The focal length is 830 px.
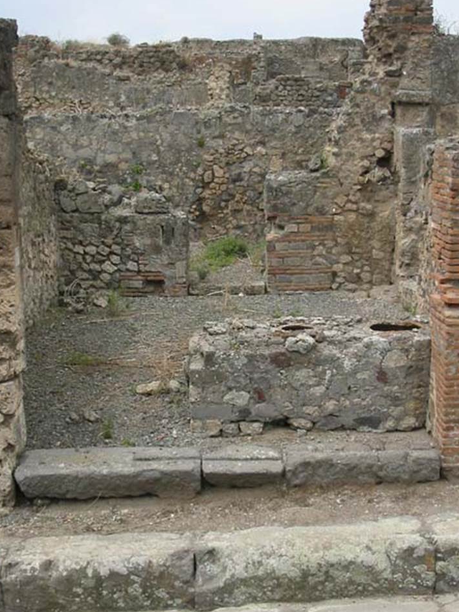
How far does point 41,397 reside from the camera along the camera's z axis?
5978 millimetres

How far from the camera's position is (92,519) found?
4835 mm

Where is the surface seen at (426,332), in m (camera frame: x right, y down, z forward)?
(1.31, 0.18, 5.50)

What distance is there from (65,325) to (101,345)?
0.95 m

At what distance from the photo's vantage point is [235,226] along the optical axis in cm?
1417

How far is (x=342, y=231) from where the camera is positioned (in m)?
10.6

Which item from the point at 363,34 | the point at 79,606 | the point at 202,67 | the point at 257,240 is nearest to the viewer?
the point at 79,606

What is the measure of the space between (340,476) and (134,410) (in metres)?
1.55

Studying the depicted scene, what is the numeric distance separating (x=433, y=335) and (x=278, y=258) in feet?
16.9

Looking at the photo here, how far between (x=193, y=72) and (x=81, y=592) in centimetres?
1865

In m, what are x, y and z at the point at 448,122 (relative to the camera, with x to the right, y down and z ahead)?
(4.17, -3.48, 15.75)

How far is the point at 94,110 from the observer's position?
17161 mm

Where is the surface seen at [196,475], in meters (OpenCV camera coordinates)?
(-0.20, 1.01, 4.96)

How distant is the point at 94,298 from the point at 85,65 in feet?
43.0

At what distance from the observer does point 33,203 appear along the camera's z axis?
8505 mm

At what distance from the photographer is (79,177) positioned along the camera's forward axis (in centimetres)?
1274

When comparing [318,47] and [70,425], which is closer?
[70,425]

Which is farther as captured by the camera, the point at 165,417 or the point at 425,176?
the point at 425,176

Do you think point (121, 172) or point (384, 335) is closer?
point (384, 335)

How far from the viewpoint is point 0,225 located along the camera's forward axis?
4.82 metres

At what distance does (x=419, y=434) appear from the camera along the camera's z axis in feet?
17.8

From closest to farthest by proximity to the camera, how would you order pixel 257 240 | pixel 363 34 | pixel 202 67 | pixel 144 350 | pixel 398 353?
pixel 398 353 < pixel 144 350 < pixel 363 34 < pixel 257 240 < pixel 202 67

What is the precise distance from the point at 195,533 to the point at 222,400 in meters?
1.03
